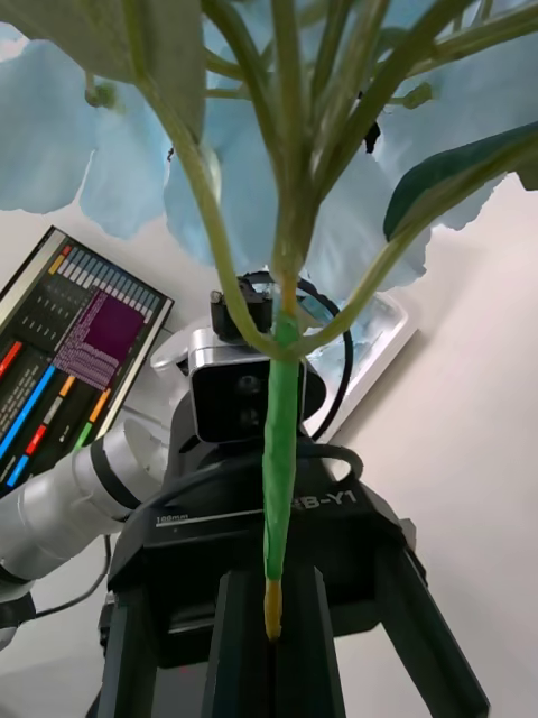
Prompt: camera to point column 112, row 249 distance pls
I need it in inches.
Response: about 81.7 in

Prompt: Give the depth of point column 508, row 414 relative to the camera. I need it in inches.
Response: about 16.2 in

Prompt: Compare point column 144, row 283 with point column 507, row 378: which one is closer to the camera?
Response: point column 507, row 378

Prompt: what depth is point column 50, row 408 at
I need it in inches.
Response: about 69.7 in

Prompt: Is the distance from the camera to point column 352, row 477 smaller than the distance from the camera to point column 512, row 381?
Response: yes

